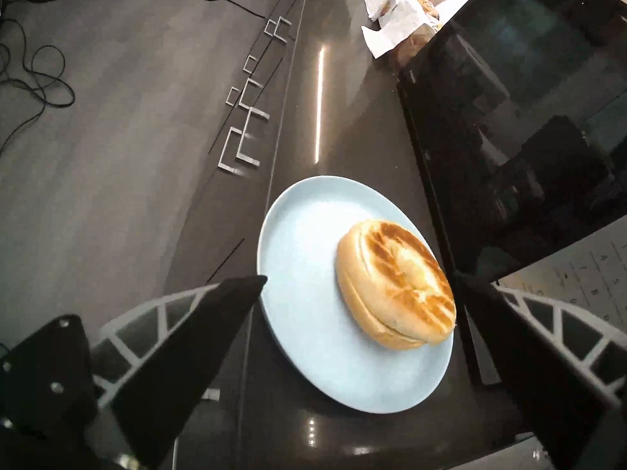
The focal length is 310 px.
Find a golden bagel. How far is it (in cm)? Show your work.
Position in the image: (397, 286)
Edge pixels: (359, 222), (424, 344)
Size in pixels = √((424 − 359)² + (344 − 222)²) = 138 px
Actual size ≈ 9.9 cm
Distance = focal length × actual size / size in pixels = 310 × 9.9 / 138 = 22.2 cm
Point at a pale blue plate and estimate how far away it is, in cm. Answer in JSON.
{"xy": [309, 286], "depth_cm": 21.4}
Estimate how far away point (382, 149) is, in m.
0.40
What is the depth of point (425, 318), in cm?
21.2
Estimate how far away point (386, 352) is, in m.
0.22
